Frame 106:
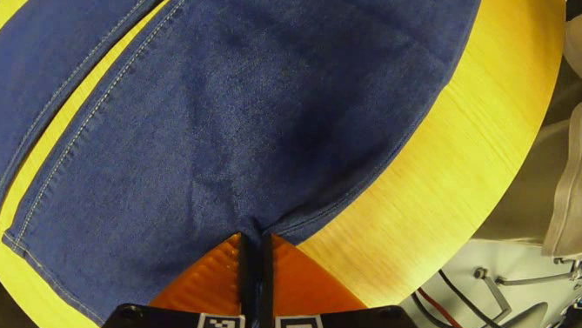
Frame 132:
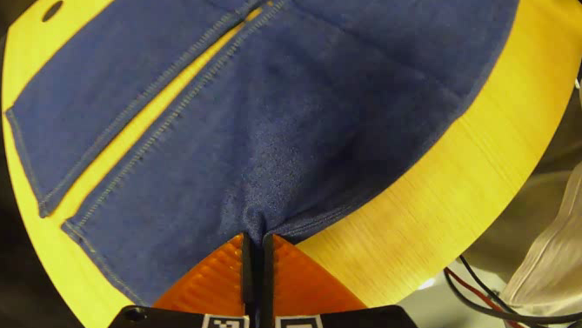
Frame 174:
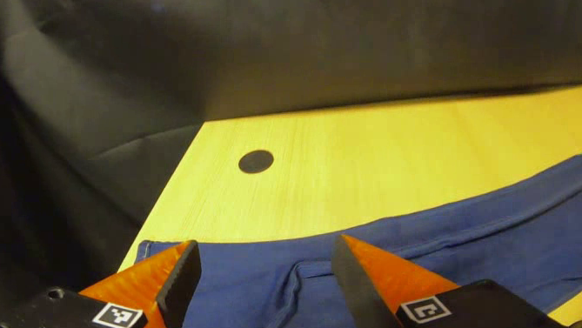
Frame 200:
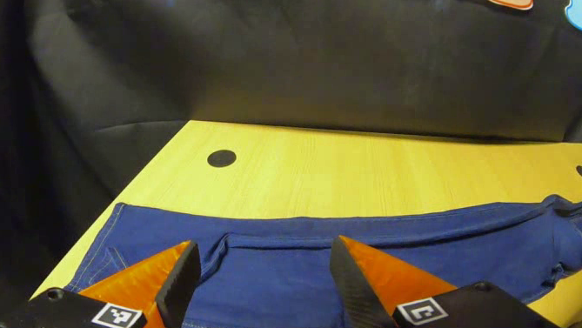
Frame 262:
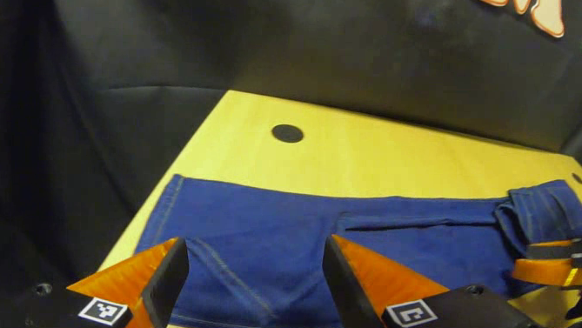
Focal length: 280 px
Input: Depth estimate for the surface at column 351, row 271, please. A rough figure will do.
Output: The surface at column 351, row 271 sits about 11 centimeters away.
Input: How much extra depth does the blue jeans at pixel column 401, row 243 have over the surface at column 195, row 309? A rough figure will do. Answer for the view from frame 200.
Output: It's 7 centimeters deeper.
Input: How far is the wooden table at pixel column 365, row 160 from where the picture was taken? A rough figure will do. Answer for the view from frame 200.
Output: The depth is 51 centimeters.
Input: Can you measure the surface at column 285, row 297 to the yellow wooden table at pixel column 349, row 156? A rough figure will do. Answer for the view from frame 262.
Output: About 28 centimeters.
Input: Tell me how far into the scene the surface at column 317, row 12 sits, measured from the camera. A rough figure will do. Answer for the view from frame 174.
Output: About 36 centimeters.
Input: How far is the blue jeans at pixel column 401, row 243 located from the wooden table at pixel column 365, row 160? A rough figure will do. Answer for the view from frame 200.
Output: It comes to 21 centimeters.
